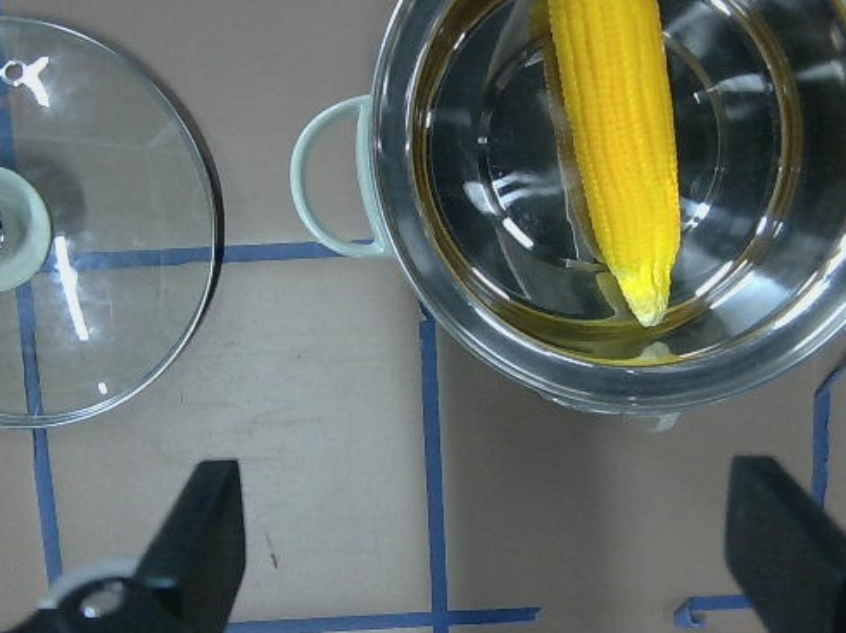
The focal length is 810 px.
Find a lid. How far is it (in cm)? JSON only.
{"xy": [40, 200], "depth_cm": 43.8}
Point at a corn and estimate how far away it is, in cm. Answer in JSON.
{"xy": [605, 16], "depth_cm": 37.0}
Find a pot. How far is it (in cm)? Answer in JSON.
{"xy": [793, 28], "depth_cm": 37.6}
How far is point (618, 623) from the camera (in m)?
0.508
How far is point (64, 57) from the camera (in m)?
0.459
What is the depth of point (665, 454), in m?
0.494
